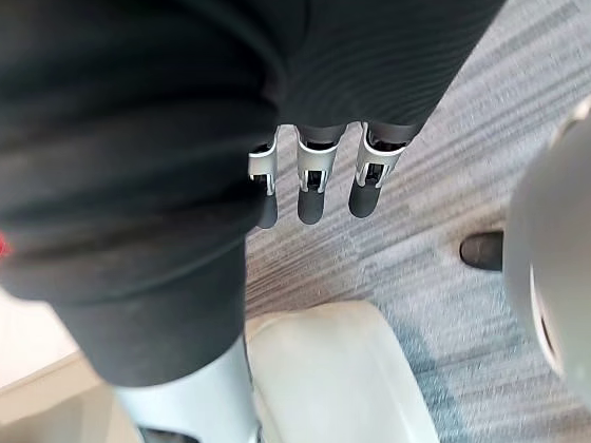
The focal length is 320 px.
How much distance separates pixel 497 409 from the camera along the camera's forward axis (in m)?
0.476

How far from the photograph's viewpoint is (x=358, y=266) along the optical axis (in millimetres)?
581

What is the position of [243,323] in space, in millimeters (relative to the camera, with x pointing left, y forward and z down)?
(12, 74, 24)

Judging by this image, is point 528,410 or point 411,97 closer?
point 411,97

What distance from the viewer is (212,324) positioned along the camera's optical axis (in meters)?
0.065

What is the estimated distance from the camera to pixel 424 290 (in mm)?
532

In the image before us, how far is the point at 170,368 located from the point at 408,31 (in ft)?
0.273

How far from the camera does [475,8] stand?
67mm

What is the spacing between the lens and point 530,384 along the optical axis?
1.518 ft

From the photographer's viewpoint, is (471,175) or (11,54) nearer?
(11,54)

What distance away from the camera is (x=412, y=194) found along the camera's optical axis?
0.555 metres

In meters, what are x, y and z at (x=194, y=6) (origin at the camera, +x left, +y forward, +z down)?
(0.014, 0.047, -0.030)

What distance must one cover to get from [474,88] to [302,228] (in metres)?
0.367

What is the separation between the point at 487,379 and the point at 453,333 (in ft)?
0.265

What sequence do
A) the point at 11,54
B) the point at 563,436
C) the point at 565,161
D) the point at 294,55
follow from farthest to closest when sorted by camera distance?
the point at 563,436
the point at 565,161
the point at 294,55
the point at 11,54

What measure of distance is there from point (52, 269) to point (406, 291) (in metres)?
0.556

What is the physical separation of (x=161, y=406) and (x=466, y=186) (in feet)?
1.822

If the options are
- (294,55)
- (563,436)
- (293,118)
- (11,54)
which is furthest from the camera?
(563,436)

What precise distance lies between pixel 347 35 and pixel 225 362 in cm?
7.3

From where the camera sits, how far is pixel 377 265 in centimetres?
56.8

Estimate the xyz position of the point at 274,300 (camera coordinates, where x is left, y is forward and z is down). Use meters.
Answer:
(0.042, 0.648, 0.164)

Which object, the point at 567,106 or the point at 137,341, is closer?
the point at 137,341

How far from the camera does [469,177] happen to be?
0.520 meters
